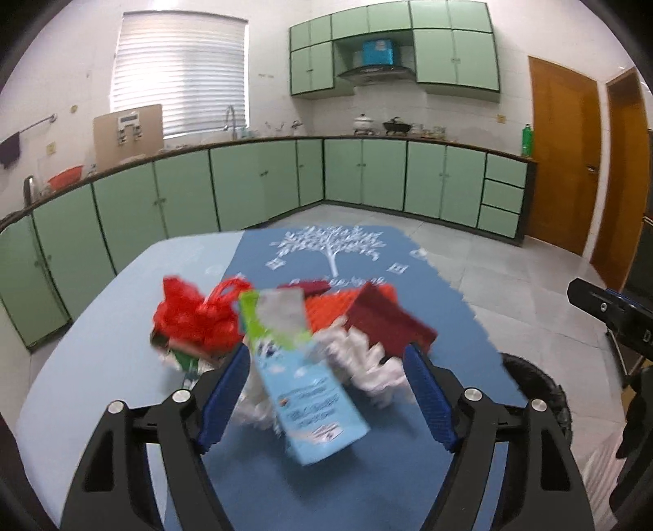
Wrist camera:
Looking at the blue carton at pixel (314, 404) and the dark red box at pixel (387, 326), the camera sits closer to the blue carton.
Measured from the camera, the blue mat at pixel (347, 481) is 12.6 cm away.
For the red bag at pixel (192, 314) versus point (426, 310), closer to the camera is the red bag at pixel (192, 314).
As for point (434, 241) and point (249, 101), the farther away is point (249, 101).
As the crow flies, the dark red box at pixel (387, 326) to the red bag at pixel (192, 314) is 16.7 cm.
Judging by eye, point (247, 211) is 191.9 cm from the camera.
The difference in camera distance, point (288, 81) minus point (492, 380), is 209.1 cm.
Point (447, 274) lies at roughly 134.3 cm from the camera.
